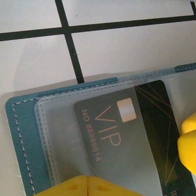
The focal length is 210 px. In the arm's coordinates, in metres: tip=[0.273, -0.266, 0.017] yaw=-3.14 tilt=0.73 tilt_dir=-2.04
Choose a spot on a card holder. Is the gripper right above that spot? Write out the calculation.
Card holder: pixel (21, 136)
Going straight down, the gripper lands at: (77, 184)
Gap right in the image ~ -0.028 m
Gap up in the image ~ 0.023 m
Image right, in the arm's axes = (cos(yaw), sin(yaw)) = (cos(-3.14), sin(-3.14)) = (-1.000, -0.002)
Image up, in the arm's axes = (-sin(yaw), cos(yaw)) = (0.002, -1.000)
Move = gap right * image right + gap up * image up = -0.028 * (-1.000, -0.002) + 0.023 * (0.002, -1.000) = (0.028, -0.023) m
Goal = tip + move = (0.273, -0.266) + (0.028, -0.023) = (0.301, -0.289) m
Distance to move = sqrt(0.028**2 + (-0.023)**2) = 0.036 m
Lined up (within 0.02 m)? 0.036 >= 0.02, so no
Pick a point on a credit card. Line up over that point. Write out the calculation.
Credit card: pixel (126, 142)
Going straight down, the gripper lands at: (77, 184)
Gap right in the image ~ 0.022 m
Gap up in the image ~ 0.021 m
Image right, in the arm's axes = (cos(yaw), sin(yaw)) = (cos(-3.14), sin(-3.14)) = (-1.000, -0.002)
Image up, in the arm's axes = (-sin(yaw), cos(yaw)) = (0.002, -1.000)
Move = gap right * image right + gap up * image up = 0.022 * (-1.000, -0.002) + 0.021 * (0.002, -1.000) = (-0.022, -0.021) m
Goal = tip + move = (0.273, -0.266) + (-0.022, -0.021) = (0.251, -0.287) m
Distance to move = sqrt((-0.022)**2 + (-0.021)**2) = 0.030 m
Lined up before moving (within 0.02 m)? 0.030 >= 0.02, so no
